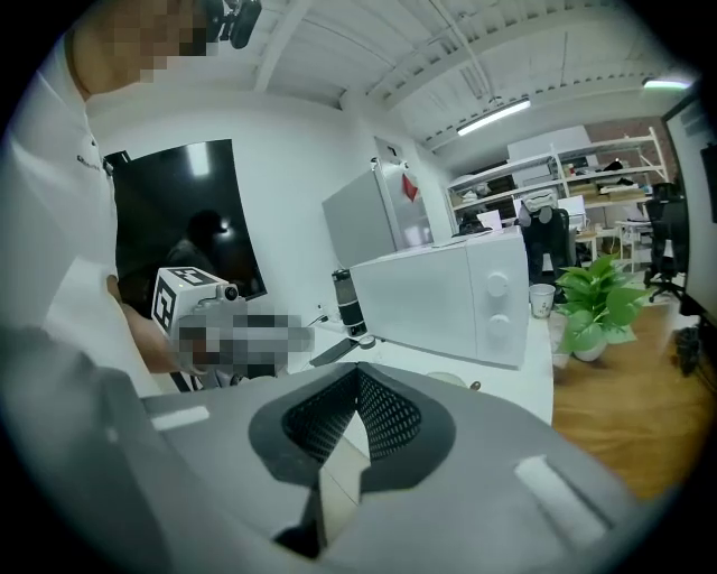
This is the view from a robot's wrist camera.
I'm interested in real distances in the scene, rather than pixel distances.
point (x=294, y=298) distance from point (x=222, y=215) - 65.3 centimeters
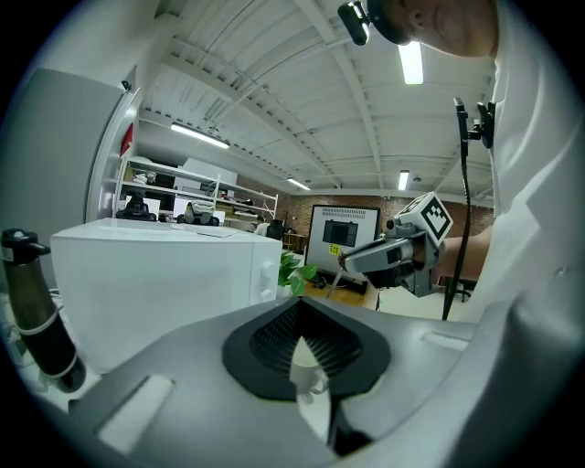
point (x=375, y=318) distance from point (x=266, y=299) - 31.7 centimeters
